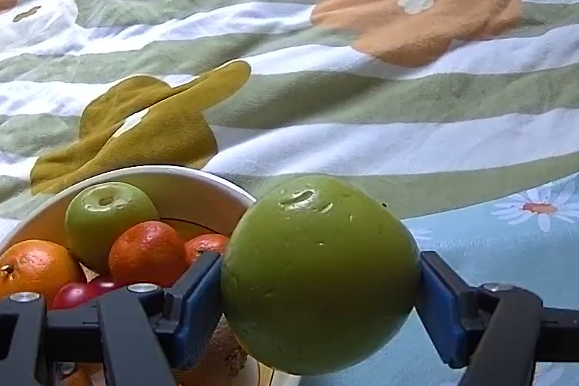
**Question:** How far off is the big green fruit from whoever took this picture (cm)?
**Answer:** 11.4 cm

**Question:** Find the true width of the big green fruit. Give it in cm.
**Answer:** 4.6 cm

